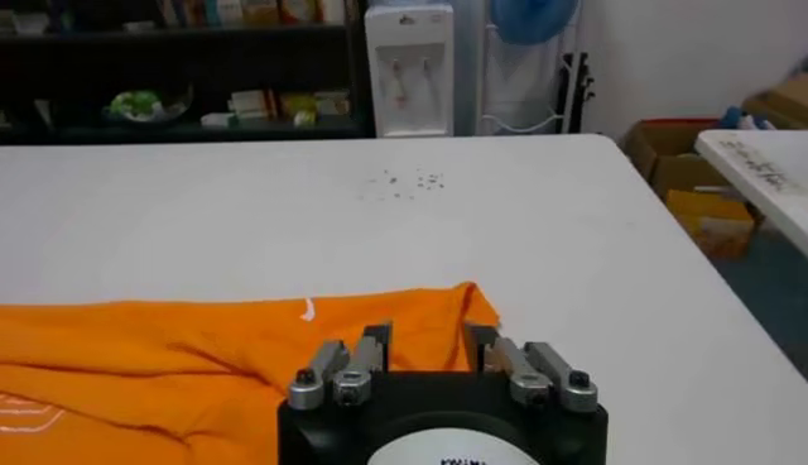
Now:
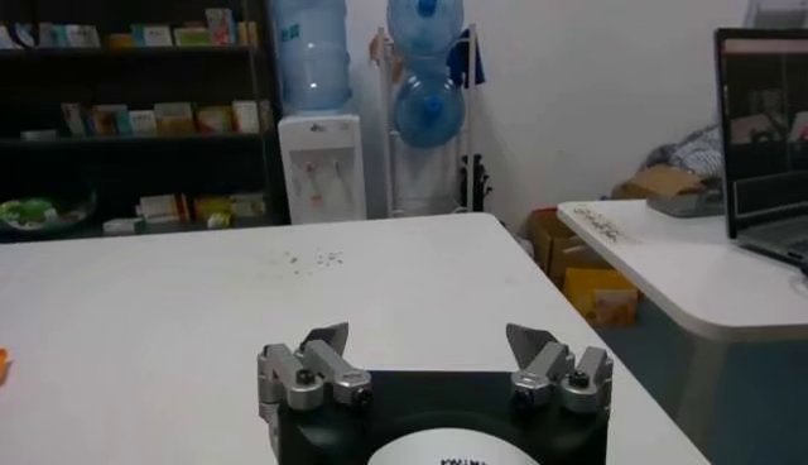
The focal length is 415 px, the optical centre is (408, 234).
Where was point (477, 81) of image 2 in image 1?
out of view
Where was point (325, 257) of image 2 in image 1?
[425, 179]
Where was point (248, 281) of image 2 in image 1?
[347, 201]
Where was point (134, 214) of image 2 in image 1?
[227, 109]
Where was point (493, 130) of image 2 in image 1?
[606, 23]
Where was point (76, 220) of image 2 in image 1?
[178, 113]
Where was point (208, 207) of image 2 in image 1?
[294, 104]
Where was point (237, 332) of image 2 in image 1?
[342, 258]
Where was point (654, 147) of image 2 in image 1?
out of view
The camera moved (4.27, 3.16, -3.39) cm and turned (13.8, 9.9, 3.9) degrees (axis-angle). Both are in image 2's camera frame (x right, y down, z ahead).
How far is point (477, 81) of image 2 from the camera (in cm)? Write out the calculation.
In image 1: out of view, so can't triangulate
Depth ≈ 158.2 cm
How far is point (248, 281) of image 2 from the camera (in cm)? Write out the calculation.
In image 1: (347, 201)
Lens distortion: small
Corrected for the turn = (347, 201) rotated by (-13.8, -9.9, -3.9) degrees = (271, 310)
Shift in y = 310 - 281 = 29 px
Pixels from centre = 310 - 234 = 76 px
Depth = (focal length × move down - pixels from centre × move ahead) / shift = (415 × 3.16 - 76 × (-3.39)) / 29 = (1311.4 - (-257.64)) / 29 = 1569.04 / 29 = 54.1 cm
